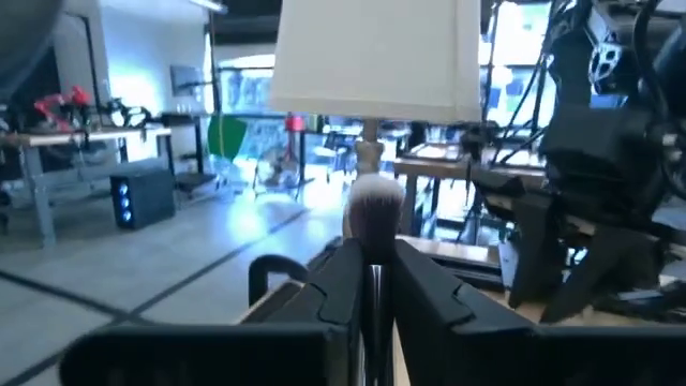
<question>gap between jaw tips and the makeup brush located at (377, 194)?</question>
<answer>1.0 inches</answer>
